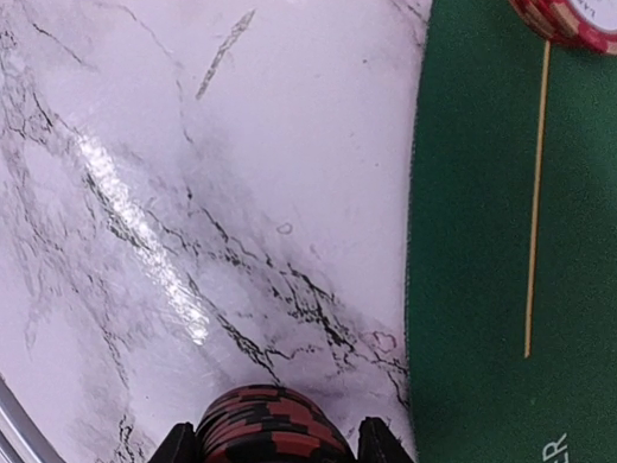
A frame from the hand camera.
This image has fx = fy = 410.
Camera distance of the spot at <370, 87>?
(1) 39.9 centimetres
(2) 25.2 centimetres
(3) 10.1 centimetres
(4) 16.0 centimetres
(3) 10.1 centimetres
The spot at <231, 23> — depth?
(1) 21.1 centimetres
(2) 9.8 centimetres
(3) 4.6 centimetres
(2) 9.8 centimetres
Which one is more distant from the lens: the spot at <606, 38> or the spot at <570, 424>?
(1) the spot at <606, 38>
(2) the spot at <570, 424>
(2) the spot at <570, 424>
